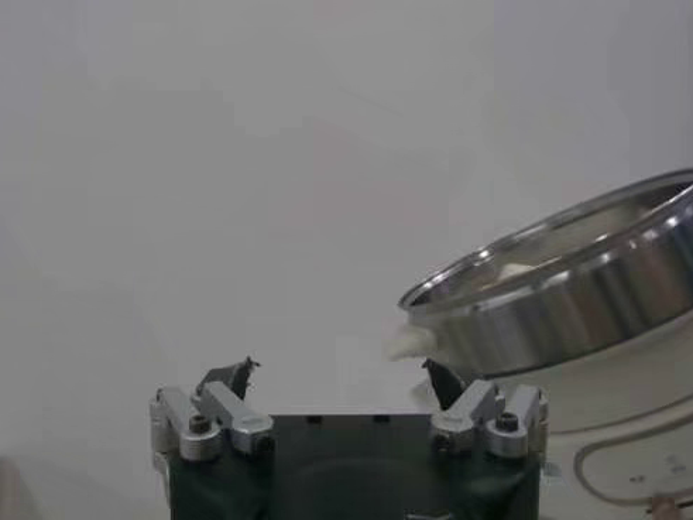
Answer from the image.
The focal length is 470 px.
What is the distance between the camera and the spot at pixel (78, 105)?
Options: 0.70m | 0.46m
0.70m

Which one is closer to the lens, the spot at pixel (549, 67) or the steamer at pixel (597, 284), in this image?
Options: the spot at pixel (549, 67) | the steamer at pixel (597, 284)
the steamer at pixel (597, 284)

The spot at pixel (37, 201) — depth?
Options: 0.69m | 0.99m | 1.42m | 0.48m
0.69m

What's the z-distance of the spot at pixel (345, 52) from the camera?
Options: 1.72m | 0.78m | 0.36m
0.78m

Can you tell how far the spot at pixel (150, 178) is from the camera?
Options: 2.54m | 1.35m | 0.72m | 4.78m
0.72m

